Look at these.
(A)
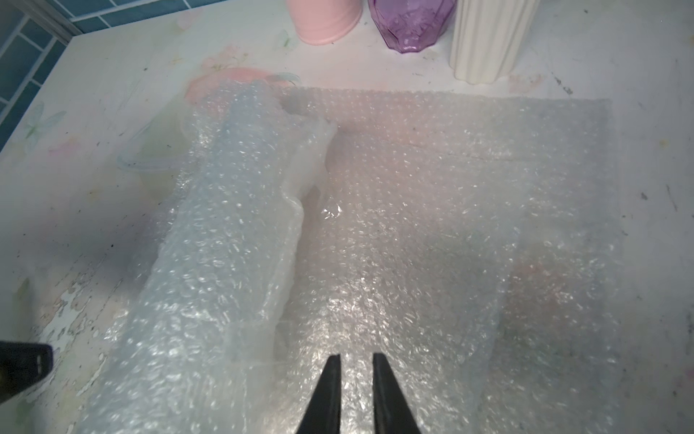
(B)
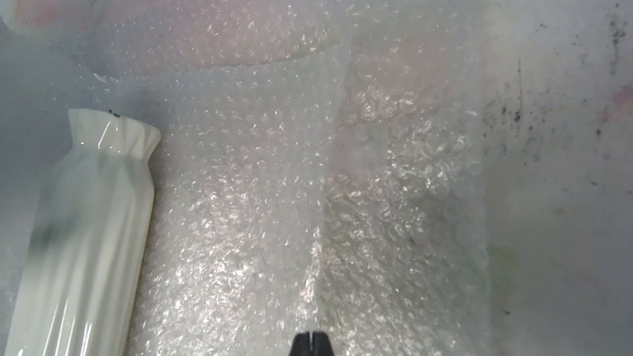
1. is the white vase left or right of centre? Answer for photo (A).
Right
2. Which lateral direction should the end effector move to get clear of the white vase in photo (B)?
Right
